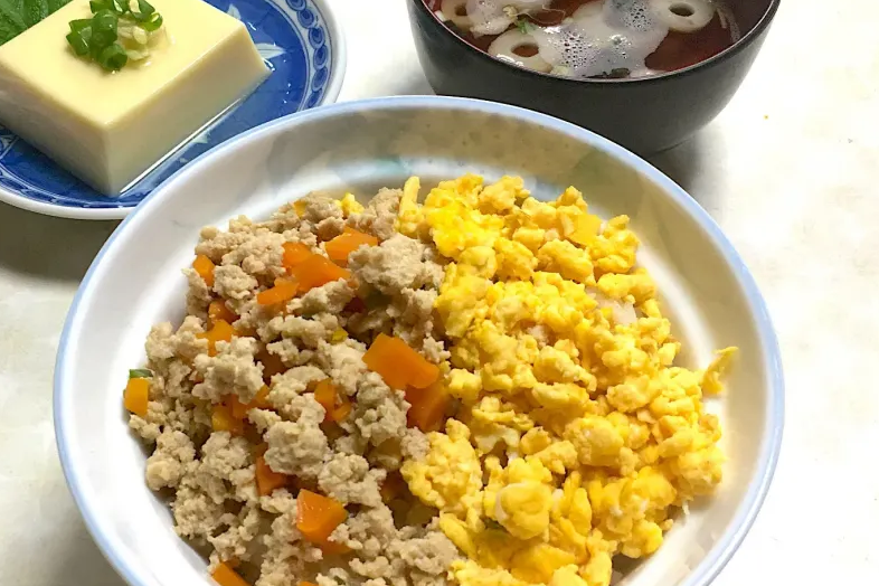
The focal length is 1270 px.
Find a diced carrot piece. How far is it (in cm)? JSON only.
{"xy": [399, 364], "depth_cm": 30.2}
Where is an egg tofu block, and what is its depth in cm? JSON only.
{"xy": [128, 95], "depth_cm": 39.4}
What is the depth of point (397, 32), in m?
0.442
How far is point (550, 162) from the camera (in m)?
0.342
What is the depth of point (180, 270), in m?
0.332
